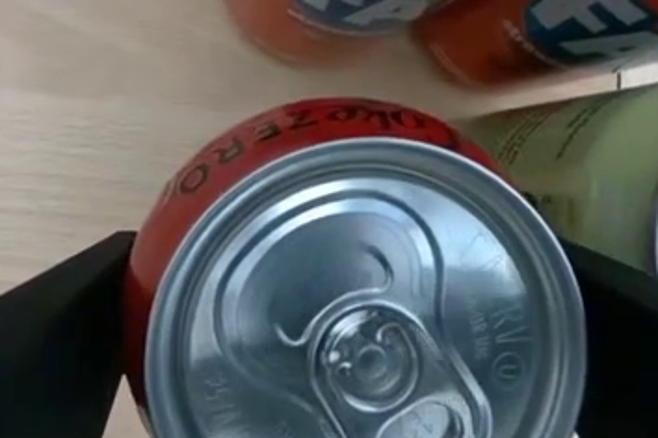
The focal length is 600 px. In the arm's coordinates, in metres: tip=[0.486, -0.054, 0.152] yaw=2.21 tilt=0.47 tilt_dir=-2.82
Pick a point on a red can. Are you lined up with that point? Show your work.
Red can: pixel (357, 312)
Going straight down, the gripper lands at: (337, 250)
Offset right in the picture ≈ -0.005 m (measured in the arm's xy plane; from this camera angle, the point appears right of the landing spot)
Offset up in the picture ≈ -0.005 m
Picture right, in the arm's axes = (cos(yaw), sin(yaw)) = (cos(2.21), sin(2.21)) = (-0.597, 0.803)
Picture up, in the arm's axes = (-sin(yaw), cos(yaw)) = (-0.803, -0.597)
Move = offset right × picture right + offset up × picture up = -0.005 × (-0.597, 0.803) + (-0.005) × (-0.803, -0.597) = (0.007, -0.001) m
Goal = tip + move = (0.486, -0.054) + (0.007, -0.001) = (0.493, -0.055) m
Length of the move = √(0.007² + (-0.001)²) = 0.007 m
Lined up (within 0.02 m)? 0.007 < 0.02, so yes
